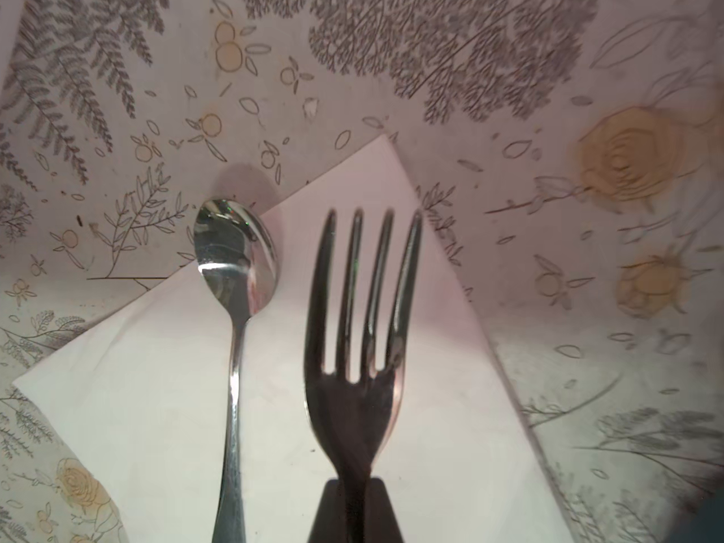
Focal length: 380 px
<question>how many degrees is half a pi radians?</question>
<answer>Half a pi radians is 90 degrees.</answer>
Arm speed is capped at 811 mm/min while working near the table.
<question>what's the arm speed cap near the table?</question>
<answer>The cap is 811 mm/min.</answer>
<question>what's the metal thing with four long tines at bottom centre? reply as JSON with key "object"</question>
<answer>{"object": "fork"}</answer>
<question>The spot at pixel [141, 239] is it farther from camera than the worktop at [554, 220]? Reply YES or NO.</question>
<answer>YES</answer>
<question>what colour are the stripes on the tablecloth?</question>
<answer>No stripes, it's a floral and leaf print.</answer>
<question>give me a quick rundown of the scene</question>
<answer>Two pieces of metal cutlery are in view over a white napkin set at an angle on a patterned cloth. One piece is close to the camera, in line with the dark gripper parts at the bottom edge. The lighting is a bit dim with a pinkish tint.</answer>
